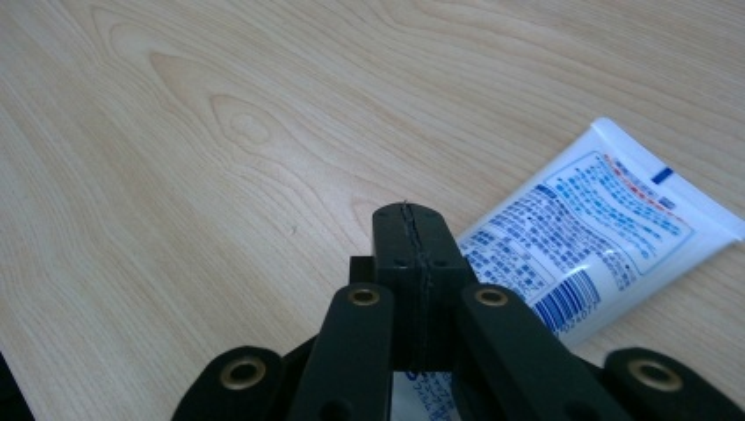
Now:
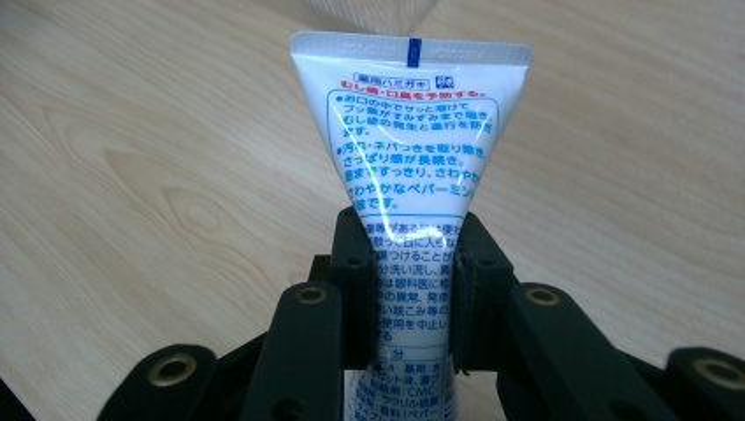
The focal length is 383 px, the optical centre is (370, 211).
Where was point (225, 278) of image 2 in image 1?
[268, 196]
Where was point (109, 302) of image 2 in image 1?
[118, 208]
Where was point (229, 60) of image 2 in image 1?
out of view
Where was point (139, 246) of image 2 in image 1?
[168, 151]
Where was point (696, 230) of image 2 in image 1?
out of view
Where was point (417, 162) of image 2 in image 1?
moved
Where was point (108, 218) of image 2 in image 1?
[137, 118]
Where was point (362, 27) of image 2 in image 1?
out of view
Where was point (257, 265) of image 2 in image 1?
[311, 186]
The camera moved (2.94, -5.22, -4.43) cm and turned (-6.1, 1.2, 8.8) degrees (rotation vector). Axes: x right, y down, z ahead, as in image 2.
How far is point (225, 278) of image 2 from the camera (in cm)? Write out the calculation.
Match in image 1: (268, 196)
Lens distortion: small
Without the rotation = (268, 196) rotated by (6.1, -1.2, -8.8) degrees = (254, 171)
Disparity in y = 171 - 278 = -107 px
Pixels from centre = 171 - 211 = -40 px
Depth = (focal length * move down - pixels from centre * move ahead) / disparity = (383 * (-5.22) - (-40) * (-4.43)) / (-107) = (-1999.26 - 177.2) / (-107) = -2176.46 / (-107) = 20.3 cm
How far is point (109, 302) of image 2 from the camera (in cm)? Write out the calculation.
Match in image 1: (118, 208)
Lens distortion: small
Without the rotation = (118, 208) rotated by (6.1, -1.2, -8.8) degrees = (105, 207)
Disparity in y = 207 - 302 = -95 px
Pixels from centre = 207 - 211 = -4 px
Depth = (focal length * move down - pixels from centre * move ahead) / disparity = (383 * (-5.22) - (-4) * (-4.43)) / (-95) = (-1999.26 - 17.72) / (-95) = -2016.98 / (-95) = 21.2 cm
